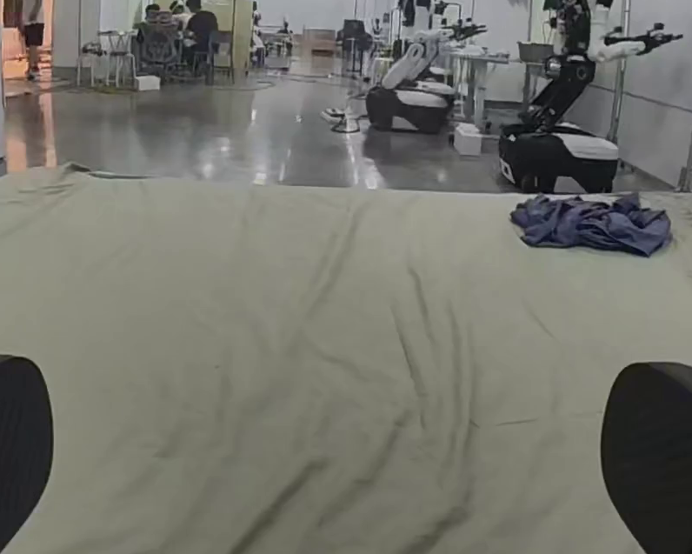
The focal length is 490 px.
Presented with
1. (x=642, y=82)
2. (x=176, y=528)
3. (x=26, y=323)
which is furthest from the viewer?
(x=642, y=82)

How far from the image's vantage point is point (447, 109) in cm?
415.0

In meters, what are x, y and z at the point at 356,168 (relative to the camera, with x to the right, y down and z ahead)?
(0.072, -0.706, 3.175)

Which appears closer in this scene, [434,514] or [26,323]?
[434,514]

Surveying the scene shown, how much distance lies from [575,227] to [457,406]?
0.572 metres

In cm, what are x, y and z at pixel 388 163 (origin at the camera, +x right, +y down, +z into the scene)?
(29.5, -78.1, 334.9)

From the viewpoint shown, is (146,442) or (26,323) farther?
(26,323)

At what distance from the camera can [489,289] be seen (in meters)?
0.741

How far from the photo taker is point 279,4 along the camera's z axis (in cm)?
722.6

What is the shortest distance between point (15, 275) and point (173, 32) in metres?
6.549

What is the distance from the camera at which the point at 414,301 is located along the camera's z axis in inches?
27.64

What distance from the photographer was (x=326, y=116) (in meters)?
4.599

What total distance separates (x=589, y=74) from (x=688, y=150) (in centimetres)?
83.3

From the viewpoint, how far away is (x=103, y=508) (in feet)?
1.129

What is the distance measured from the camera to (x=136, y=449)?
40.8cm

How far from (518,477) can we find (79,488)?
36.4cm

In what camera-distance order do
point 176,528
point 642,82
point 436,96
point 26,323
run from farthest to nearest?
point 436,96
point 642,82
point 26,323
point 176,528

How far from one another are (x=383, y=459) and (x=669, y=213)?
3.452 feet

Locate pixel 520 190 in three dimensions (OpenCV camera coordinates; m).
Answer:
(1.050, -0.482, 2.829)

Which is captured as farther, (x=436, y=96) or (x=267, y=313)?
(x=436, y=96)

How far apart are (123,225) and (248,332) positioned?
0.411 meters

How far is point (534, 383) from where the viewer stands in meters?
0.537

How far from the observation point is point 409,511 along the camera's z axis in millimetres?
383
